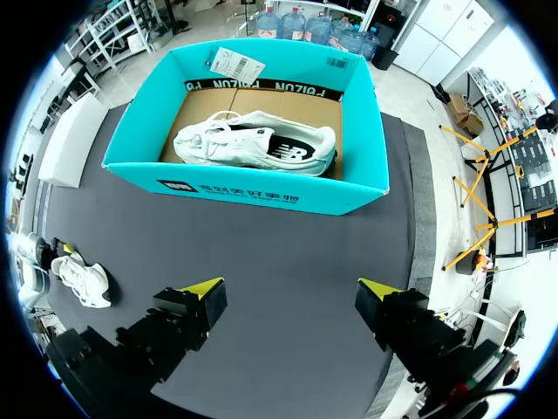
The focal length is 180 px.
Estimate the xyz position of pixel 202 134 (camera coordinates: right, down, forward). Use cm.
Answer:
(-13.4, -12.0, 23.3)

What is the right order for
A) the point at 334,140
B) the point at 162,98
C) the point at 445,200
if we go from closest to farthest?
the point at 334,140 < the point at 162,98 < the point at 445,200

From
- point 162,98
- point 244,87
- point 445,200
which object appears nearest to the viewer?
point 162,98

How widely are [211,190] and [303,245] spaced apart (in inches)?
7.10

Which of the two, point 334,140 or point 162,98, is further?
point 162,98

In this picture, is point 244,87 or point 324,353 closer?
point 324,353

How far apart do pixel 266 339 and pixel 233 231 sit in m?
0.213

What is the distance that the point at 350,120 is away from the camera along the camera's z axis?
30.7 cm

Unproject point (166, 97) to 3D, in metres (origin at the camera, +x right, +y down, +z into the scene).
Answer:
(-0.274, -0.257, 0.268)

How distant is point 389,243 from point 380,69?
232.4 centimetres

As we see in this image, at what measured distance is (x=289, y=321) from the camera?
29.6cm

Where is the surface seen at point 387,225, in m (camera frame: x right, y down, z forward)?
(0.198, 0.022, 0.343)

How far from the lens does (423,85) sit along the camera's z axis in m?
1.569

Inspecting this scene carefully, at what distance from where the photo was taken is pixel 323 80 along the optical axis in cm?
31.1

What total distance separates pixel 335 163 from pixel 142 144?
0.383m

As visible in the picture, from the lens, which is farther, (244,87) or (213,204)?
(244,87)

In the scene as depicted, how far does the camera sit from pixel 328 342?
29.4cm

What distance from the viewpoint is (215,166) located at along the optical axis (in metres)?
0.169

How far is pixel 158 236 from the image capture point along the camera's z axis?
0.294 meters

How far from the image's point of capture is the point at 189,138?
23.3cm

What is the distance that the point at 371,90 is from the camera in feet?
0.689

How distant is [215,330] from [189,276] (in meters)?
0.116

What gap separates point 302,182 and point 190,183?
0.513 ft
